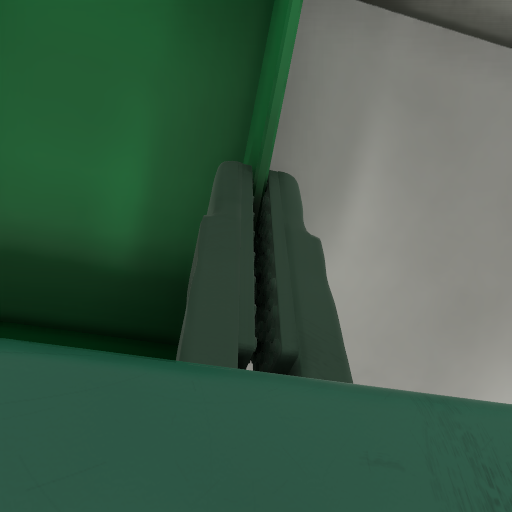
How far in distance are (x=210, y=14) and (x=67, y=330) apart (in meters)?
0.139

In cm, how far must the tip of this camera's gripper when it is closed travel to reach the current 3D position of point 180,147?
3.3

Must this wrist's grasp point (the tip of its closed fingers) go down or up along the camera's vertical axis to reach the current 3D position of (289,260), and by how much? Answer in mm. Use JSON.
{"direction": "down", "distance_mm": 34}

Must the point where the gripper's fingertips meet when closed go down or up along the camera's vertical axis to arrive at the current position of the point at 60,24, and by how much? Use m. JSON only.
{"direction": "up", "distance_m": 0.054}

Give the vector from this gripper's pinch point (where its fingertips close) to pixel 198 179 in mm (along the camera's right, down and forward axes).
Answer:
(-22, 1, 14)

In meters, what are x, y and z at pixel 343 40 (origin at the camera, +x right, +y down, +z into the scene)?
(0.043, -0.106, 0.188)

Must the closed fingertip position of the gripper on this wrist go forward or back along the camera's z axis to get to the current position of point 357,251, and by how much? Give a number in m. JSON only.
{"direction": "forward", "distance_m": 0.060}

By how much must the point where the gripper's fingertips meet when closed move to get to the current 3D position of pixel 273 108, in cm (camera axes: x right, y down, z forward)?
(0.7, -1.1, -3.0)

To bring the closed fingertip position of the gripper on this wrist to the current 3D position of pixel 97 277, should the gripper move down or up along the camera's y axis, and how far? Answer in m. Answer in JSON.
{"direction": "down", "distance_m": 0.041}

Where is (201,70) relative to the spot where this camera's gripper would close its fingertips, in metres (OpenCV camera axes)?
(-0.020, -0.041, 0.009)

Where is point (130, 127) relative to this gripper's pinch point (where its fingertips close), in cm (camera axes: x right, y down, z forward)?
(-4.8, -1.8, 0.8)

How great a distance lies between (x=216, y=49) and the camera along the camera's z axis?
152 millimetres

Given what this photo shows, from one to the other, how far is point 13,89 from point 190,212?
0.259 ft

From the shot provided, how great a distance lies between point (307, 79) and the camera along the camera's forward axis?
18.8cm

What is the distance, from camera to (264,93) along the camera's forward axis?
0.129 metres

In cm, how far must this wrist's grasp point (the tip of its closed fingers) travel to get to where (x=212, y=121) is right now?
3.0

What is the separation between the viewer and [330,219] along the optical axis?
198 millimetres

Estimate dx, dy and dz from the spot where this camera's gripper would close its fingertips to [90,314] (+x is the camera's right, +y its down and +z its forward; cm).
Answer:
(-6.6, 5.7, 1.4)

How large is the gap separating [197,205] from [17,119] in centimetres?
7.4

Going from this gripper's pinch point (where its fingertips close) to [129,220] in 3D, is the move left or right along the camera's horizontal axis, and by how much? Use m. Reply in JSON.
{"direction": "left", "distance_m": 0.050}
